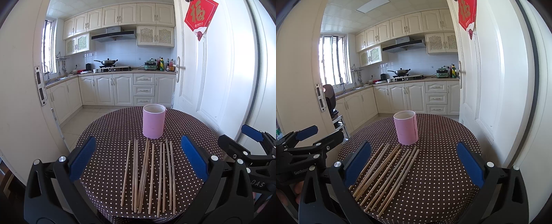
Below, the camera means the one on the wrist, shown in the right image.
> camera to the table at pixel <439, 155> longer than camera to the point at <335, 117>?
No.
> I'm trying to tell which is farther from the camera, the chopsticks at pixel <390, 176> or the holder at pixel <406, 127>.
holder
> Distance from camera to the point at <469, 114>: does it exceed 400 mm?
Yes.
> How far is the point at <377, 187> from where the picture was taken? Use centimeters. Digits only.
22
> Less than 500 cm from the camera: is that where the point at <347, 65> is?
Yes.
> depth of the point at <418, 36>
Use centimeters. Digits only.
178
